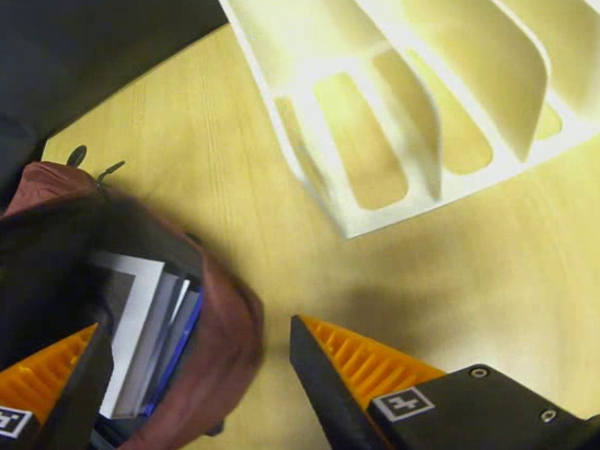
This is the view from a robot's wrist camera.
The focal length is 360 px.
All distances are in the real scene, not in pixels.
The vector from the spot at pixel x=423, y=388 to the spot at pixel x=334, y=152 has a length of 26.5 cm.
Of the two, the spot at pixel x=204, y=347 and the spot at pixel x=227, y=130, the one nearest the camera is the spot at pixel x=204, y=347.
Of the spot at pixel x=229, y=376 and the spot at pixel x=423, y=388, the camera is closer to the spot at pixel x=423, y=388.
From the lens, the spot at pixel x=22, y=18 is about 28.1 cm away.
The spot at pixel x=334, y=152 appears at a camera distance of 32.3 cm.
